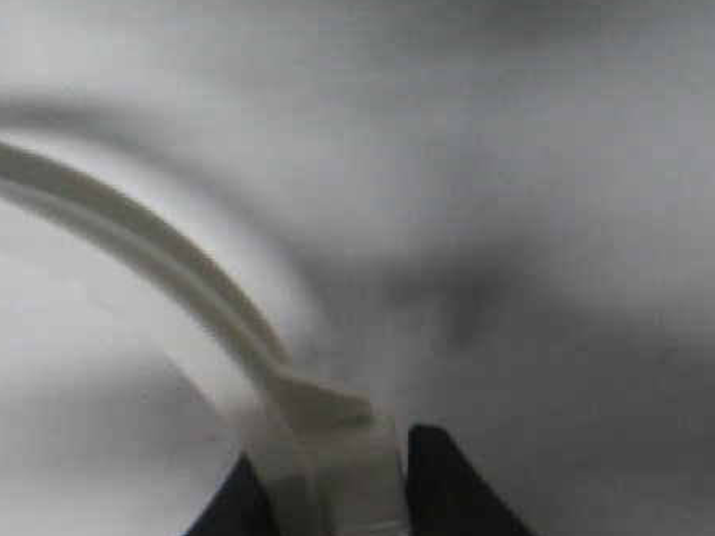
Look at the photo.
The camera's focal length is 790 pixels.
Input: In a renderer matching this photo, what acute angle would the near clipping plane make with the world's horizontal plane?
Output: 17°
